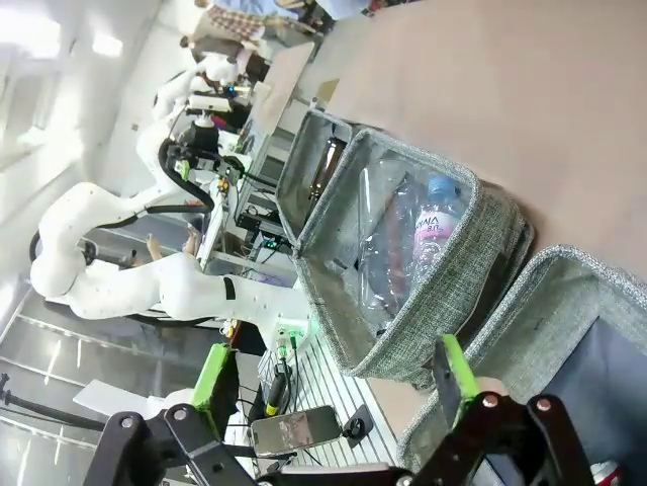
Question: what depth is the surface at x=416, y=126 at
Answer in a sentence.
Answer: The estimated depth of the surface at x=416, y=126 from the camera is 53.7 cm.

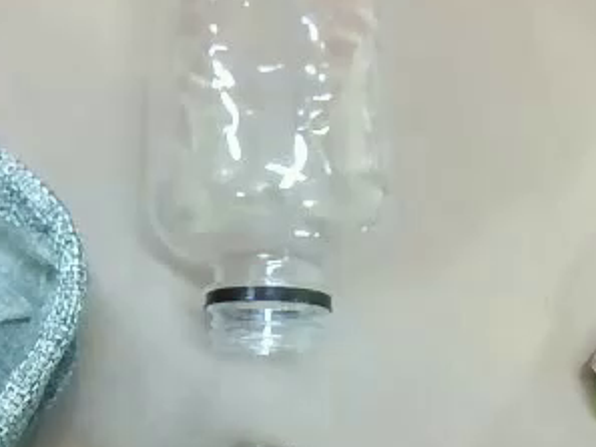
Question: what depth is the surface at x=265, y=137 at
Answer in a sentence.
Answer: The estimated depth of the surface at x=265, y=137 from the camera is 29.1 cm.

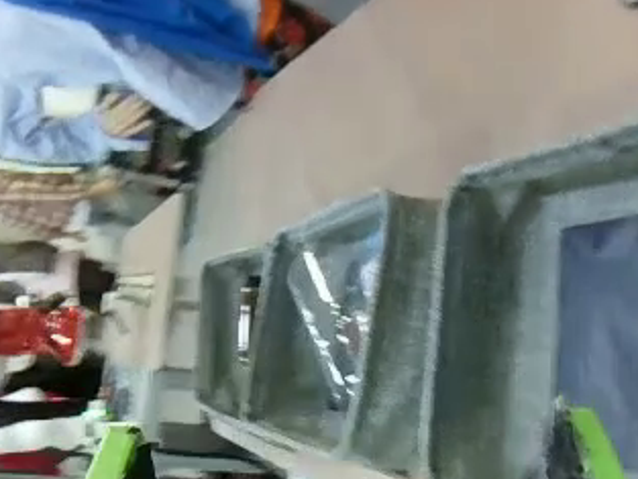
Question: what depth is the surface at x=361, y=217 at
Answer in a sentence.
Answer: The estimated depth of the surface at x=361, y=217 from the camera is 66.4 cm.

